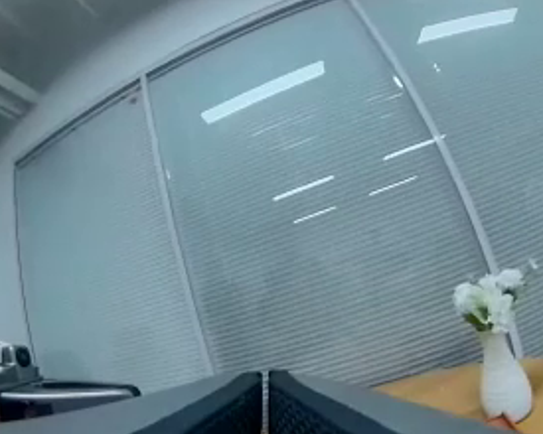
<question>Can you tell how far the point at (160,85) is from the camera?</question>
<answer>About 138.3 cm.</answer>
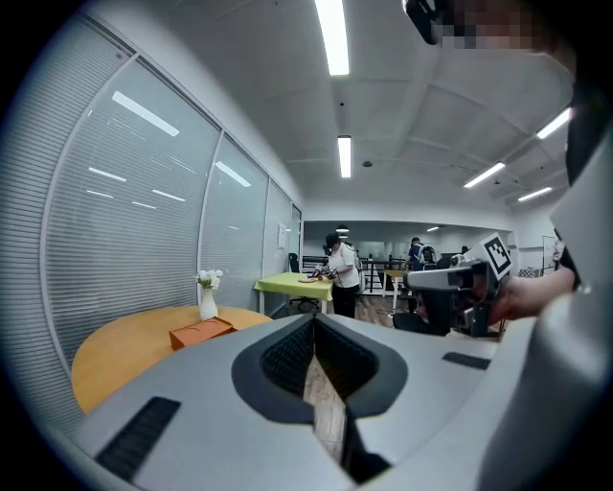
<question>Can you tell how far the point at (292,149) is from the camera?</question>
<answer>About 310.8 cm.</answer>
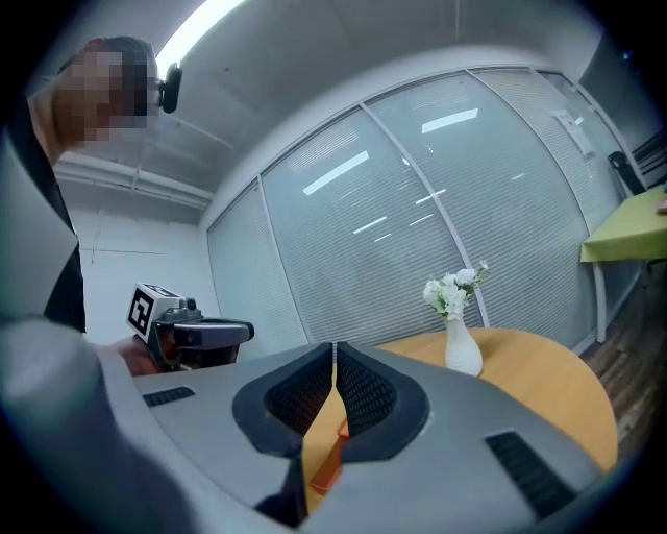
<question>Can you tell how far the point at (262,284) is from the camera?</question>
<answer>About 124.9 cm.</answer>
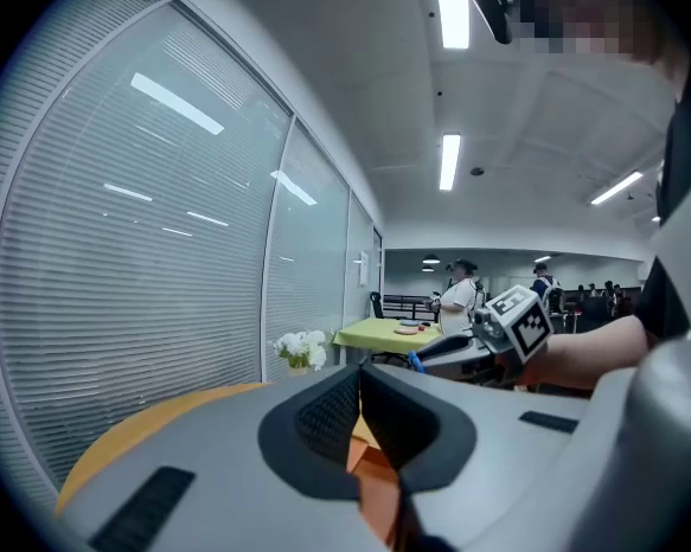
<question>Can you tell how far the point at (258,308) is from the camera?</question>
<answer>About 90.2 cm.</answer>
